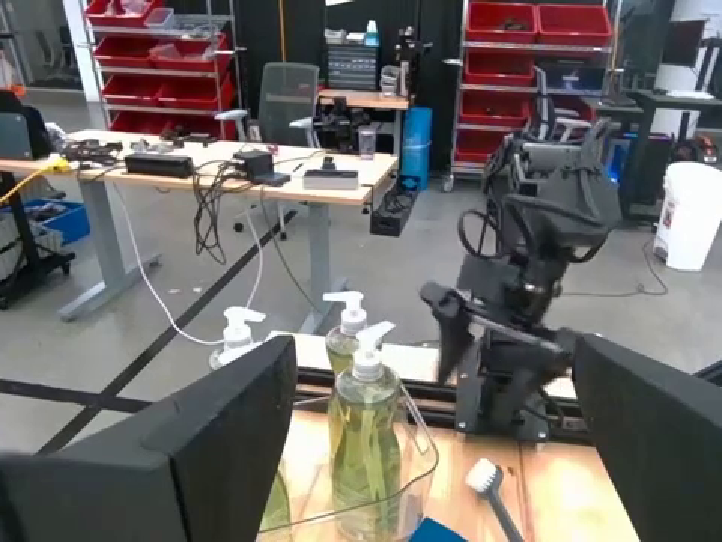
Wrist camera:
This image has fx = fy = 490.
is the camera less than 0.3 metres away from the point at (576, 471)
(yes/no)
no

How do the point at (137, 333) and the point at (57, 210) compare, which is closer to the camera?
the point at (137, 333)

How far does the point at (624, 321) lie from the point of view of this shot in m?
2.49 metres

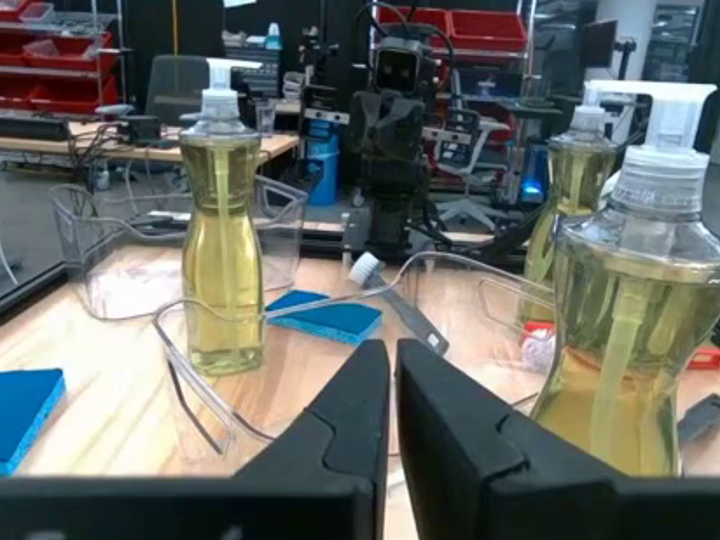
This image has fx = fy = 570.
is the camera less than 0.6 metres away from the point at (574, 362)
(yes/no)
yes

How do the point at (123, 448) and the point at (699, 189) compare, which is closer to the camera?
the point at (699, 189)

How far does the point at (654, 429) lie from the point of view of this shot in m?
0.23 metres

